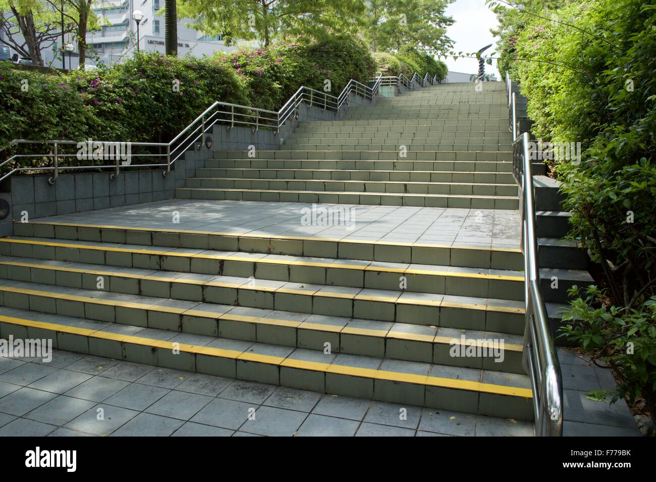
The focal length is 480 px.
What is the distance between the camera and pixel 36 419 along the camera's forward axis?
3.64 metres

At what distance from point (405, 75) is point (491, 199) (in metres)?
18.7

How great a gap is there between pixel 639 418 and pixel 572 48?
345 cm

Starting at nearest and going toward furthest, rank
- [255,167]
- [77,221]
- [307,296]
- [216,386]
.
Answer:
[216,386], [307,296], [77,221], [255,167]

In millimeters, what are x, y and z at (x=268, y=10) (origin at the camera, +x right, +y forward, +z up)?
(-2326, 18859, 8960)

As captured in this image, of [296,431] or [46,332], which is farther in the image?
[46,332]

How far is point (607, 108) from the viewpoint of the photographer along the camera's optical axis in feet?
14.9

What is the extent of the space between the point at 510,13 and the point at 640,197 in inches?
96.5

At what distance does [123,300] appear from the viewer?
5.41 metres

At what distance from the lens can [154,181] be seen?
991 centimetres

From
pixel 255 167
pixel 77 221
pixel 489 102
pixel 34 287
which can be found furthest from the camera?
pixel 489 102

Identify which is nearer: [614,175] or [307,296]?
[614,175]

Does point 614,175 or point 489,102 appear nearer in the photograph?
point 614,175

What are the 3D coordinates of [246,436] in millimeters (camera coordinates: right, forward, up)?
(-576, 3404, -1369)

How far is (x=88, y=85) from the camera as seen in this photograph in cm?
912

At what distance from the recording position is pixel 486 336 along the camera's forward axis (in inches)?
169

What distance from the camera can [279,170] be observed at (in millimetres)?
10812

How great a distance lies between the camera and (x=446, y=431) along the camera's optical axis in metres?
3.45

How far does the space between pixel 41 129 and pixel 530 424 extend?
8.12 metres

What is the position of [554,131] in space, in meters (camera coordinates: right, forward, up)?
(2.69, 5.75, 1.30)

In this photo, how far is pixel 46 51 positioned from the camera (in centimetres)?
5950

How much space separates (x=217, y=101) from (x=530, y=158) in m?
8.58

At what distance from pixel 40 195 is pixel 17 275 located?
6.30 ft
